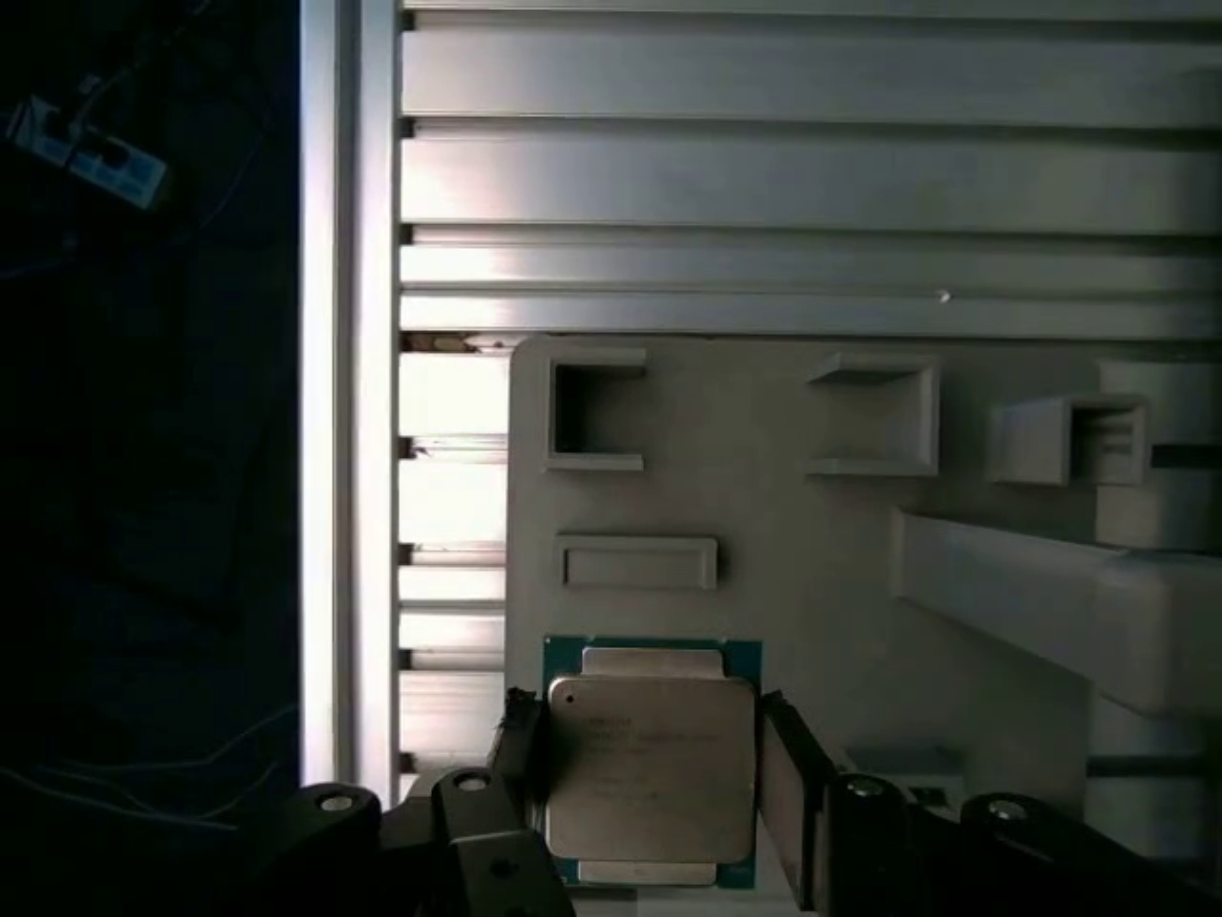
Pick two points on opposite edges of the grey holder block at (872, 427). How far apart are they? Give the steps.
Real size ≈ 3.8 cm
Opposite edges: (872, 474), (874, 353)
Apparent size = √((874 − 872)² + (474 − 353)²) = 121 px
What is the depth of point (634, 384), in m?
0.275
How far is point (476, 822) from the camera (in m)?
0.101
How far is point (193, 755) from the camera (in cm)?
111.7
